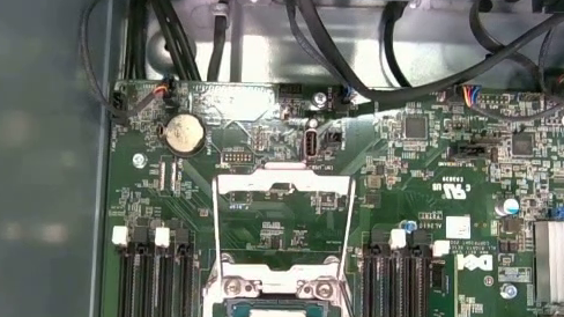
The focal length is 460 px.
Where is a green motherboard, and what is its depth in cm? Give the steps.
Position in the image: (245, 188)
Edge pixels: (103, 269), (541, 278)
Apparent span = √((541 − 103)² + (278 − 269)²) = 438 px
True span ≈ 22.8 cm
Distance from the camera = focal length × true span ÷ apparent span = 460 × 22.8 ÷ 438 = 23.9 cm
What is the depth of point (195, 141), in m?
0.237
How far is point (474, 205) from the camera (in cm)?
24.2
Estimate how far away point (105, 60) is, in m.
0.238
